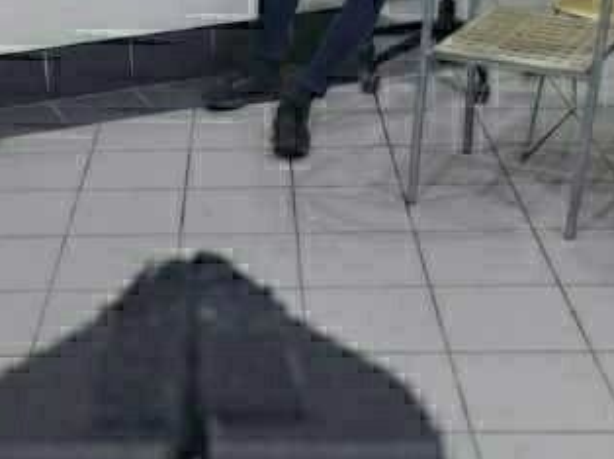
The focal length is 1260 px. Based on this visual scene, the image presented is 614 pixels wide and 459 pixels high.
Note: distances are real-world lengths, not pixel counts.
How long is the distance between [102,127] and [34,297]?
92.7cm

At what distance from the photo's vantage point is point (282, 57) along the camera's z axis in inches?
139.74

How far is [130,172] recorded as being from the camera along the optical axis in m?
3.144

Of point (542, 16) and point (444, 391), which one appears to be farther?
point (542, 16)

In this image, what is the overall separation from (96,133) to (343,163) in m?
0.686

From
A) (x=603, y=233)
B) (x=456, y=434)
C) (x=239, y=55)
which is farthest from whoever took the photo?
(x=239, y=55)

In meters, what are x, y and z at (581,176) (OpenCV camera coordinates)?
(0.590, -0.114, 2.776)

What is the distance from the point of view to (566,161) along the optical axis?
319.6cm

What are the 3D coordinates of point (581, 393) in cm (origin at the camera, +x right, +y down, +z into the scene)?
(48.3, 29.0, 227.7)

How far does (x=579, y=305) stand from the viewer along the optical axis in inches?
100.77

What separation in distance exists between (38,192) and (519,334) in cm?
124.4

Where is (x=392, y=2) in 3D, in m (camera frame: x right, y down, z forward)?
(0.256, -0.686, 3.862)

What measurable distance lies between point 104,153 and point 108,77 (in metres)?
0.437

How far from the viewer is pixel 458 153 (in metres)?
3.233

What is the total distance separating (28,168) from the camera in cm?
318.7

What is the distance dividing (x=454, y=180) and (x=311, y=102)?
0.446m

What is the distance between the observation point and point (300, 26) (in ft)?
12.451

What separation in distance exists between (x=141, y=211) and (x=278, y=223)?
32.7cm

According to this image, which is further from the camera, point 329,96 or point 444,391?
point 329,96

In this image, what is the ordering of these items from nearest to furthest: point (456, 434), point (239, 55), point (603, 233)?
point (456, 434), point (603, 233), point (239, 55)

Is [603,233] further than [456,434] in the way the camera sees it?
Yes

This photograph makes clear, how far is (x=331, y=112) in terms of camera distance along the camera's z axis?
3.494 m

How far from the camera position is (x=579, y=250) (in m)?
2.768
